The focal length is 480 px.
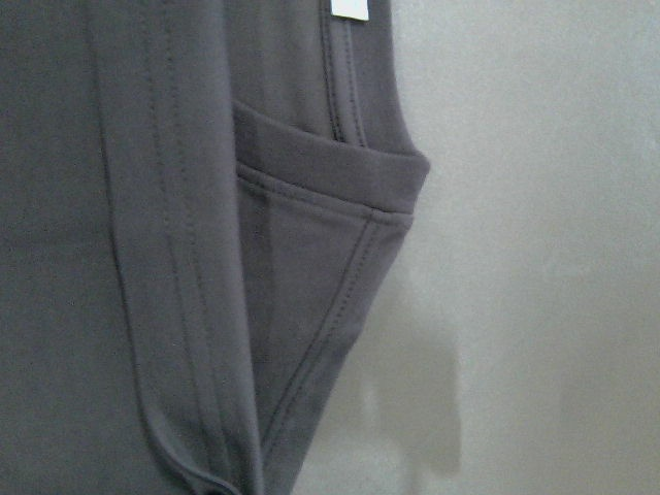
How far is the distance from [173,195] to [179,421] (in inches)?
2.58

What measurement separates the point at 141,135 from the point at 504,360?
138 mm

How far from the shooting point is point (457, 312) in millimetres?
163

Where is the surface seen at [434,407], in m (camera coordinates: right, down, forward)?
(0.035, 0.055, 0.161)

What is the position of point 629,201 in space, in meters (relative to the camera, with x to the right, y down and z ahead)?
(0.111, -0.017, 0.177)

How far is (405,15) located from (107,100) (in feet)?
0.316

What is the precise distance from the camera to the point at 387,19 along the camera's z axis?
0.498 ft

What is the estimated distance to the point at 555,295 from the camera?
0.561ft

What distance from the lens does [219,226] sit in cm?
13.5

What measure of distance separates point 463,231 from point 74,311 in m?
0.124

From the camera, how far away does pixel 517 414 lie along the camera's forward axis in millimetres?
168

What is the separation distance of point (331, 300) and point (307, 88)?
6.6cm

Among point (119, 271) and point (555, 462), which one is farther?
point (555, 462)

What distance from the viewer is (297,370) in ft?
0.485

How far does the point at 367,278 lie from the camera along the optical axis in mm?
152

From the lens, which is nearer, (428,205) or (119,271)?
(119,271)

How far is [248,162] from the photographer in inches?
5.62

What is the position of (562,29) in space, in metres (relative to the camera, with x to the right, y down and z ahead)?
(0.082, -0.077, 0.169)

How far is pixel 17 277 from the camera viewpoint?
0.136m

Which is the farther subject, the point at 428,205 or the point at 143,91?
the point at 428,205

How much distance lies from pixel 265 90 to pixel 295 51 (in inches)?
0.60
